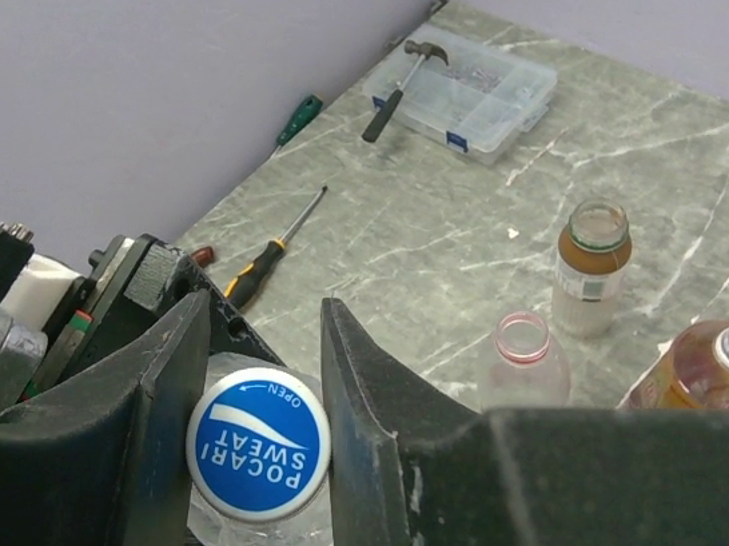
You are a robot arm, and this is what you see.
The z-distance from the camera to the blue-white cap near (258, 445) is 111 millimetres.
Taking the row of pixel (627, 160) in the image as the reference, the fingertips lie below it.
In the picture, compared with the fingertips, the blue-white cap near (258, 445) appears lower.
